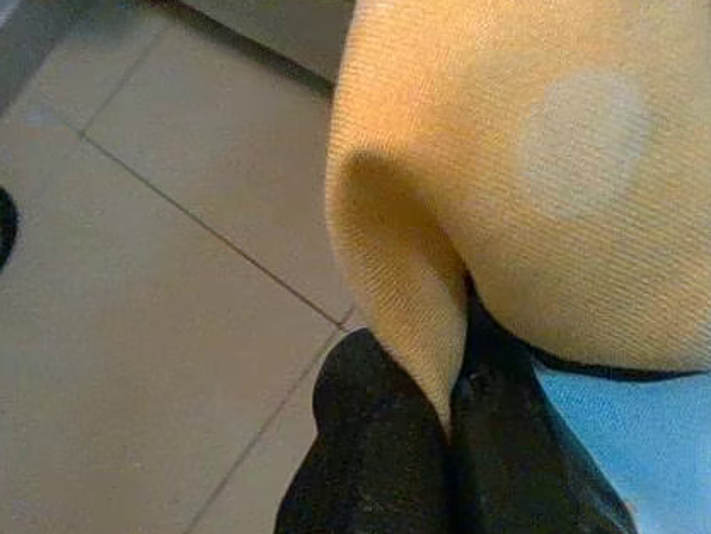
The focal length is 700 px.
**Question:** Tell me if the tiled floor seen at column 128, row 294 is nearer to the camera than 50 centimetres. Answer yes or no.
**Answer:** No

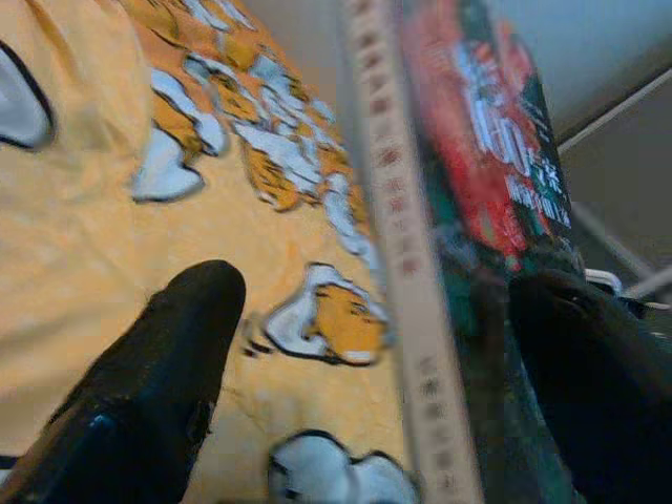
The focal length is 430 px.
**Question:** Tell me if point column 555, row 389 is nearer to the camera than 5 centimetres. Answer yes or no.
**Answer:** No

